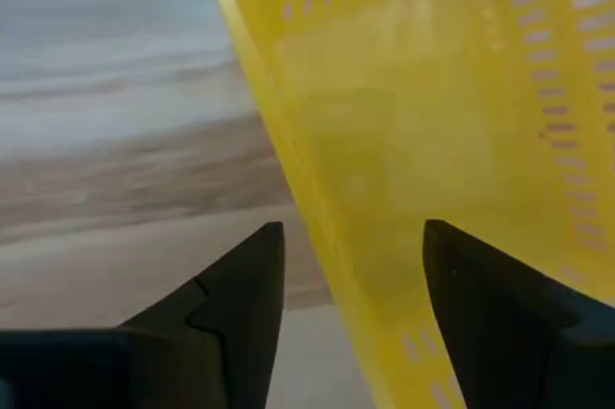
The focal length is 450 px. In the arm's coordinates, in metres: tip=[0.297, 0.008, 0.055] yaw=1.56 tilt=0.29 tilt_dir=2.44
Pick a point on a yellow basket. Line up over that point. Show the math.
Yellow basket: at (454, 36)
Where the gripper would land: (308, 193)
Offset right in the image ≈ 0.056 m
Offset up in the image ≈ 0.060 m
Image right, in the arm's axes = (cos(yaw), sin(yaw)) = (cos(1.56), sin(1.56)) = (0.011, 1.000)
Image up, in the arm's axes = (-sin(yaw), cos(yaw)) = (-1.000, 0.011)
Move = offset right × image right + offset up × image up = 0.056 × (0.011, 1.000) + 0.060 × (-1.000, 0.011) = (-0.059, 0.057) m
New position = tip + move = (0.297, 0.008) + (-0.059, 0.057) = (0.238, 0.065) m
Distance to move = √((-0.059)² + 0.057²) = 0.082 m
Lined up before moving (within 0.02 m)? 0.082 ≥ 0.02, so no
